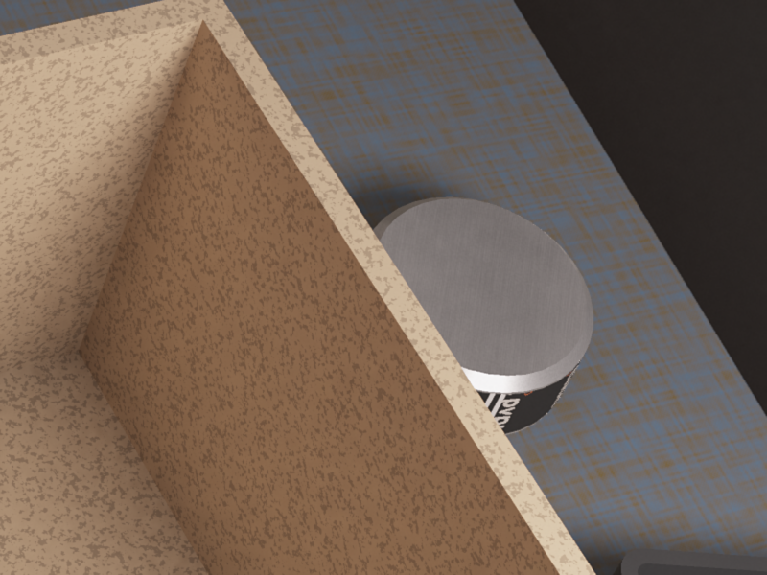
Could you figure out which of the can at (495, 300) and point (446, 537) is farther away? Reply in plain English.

I'd go with the can at (495, 300).

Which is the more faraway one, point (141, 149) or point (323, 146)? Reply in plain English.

Point (323, 146) is the more distant one.

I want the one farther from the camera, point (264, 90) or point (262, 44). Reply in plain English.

I think point (262, 44).

